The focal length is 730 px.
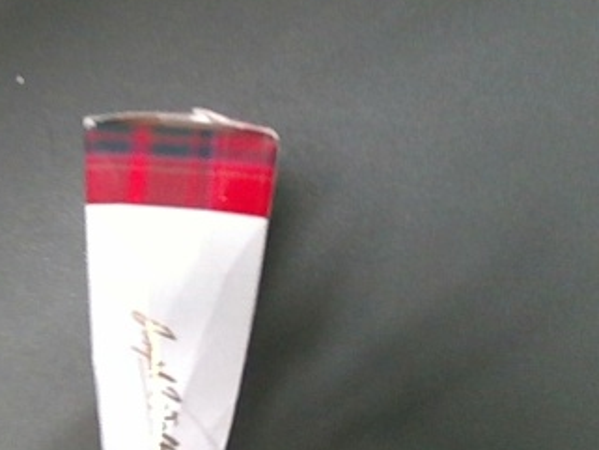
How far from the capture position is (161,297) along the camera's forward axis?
0.497 feet

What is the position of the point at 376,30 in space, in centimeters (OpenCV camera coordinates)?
(2.5, -6.6, 25.7)

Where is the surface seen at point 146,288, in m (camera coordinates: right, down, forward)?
(-0.033, 0.014, 0.151)

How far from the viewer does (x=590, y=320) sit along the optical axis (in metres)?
0.26

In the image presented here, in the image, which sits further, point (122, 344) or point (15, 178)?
point (15, 178)

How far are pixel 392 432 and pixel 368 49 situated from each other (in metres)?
0.13

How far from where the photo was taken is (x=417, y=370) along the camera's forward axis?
257mm

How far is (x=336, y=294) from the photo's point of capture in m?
0.26

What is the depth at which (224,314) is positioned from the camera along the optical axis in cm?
15.3

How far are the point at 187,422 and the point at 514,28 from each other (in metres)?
0.18

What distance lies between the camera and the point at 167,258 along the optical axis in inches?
5.98

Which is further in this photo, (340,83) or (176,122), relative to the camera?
(340,83)

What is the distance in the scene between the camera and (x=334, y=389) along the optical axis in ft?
0.84

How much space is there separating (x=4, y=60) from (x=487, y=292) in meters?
0.19

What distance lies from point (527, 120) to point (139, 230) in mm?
157

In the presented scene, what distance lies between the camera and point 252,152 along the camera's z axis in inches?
6.14

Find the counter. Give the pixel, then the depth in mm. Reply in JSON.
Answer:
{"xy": [557, 73], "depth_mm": 259}
